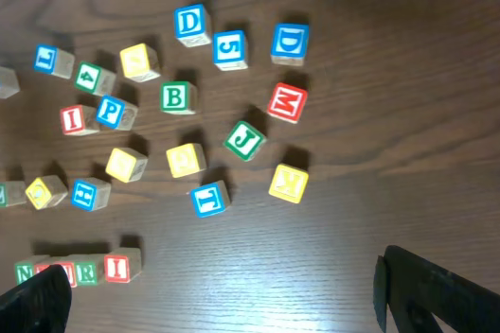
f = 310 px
If the block at pixel x=290, y=180 shifted slightly left in the frame, would the horizontal distance between the block at pixel x=290, y=180 and the yellow-faced cube at pixel x=185, y=155 shrink?
Yes.
As seen from the camera, a string stretched from the gripper to the wooden cube at pixel x=128, y=162 would run in which direction, right or left?
Left.
Two claims: the block at pixel x=290, y=180 is to the left of the wooden cube at pixel x=128, y=162, or the block at pixel x=290, y=180 is to the right of the wooden cube at pixel x=128, y=162, from the camera's view. Which direction appears in the false claim: left or right?
Left.
